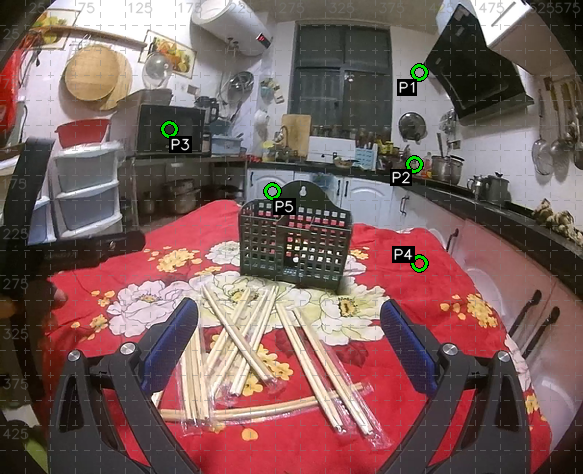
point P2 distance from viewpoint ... 6 ft.
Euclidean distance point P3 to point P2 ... 7 ft.
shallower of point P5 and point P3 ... Point P3.
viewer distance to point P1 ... 5 ft.
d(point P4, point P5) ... 5 ft.
